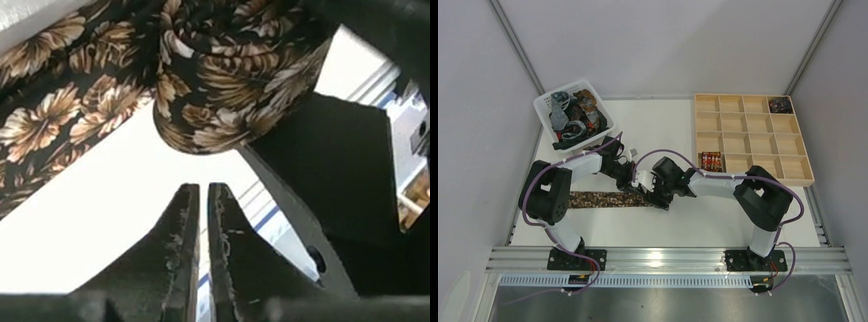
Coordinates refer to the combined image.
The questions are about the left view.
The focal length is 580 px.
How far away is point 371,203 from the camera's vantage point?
192 millimetres

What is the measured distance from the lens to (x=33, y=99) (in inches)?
5.69

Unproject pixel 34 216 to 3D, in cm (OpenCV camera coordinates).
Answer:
(-6.1, 1.8, 19.3)

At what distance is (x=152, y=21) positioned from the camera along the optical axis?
0.531 feet

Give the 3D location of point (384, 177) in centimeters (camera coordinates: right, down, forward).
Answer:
(5.8, 0.5, 19.8)

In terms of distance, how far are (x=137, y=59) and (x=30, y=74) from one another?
35 millimetres

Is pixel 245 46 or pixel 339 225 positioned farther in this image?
pixel 339 225

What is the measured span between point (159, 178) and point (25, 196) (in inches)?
3.24

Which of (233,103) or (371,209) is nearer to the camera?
(233,103)

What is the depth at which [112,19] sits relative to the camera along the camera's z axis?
0.154m

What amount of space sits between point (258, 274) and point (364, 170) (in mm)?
119

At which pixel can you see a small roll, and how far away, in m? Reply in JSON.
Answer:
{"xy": [233, 72], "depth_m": 0.151}

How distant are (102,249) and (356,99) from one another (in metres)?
0.239

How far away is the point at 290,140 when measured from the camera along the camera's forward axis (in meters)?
0.197

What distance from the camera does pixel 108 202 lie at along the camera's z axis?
22.5cm

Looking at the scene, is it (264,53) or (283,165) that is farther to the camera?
(283,165)

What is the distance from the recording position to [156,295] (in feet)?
0.264

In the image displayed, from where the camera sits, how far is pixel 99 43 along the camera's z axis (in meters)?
0.152
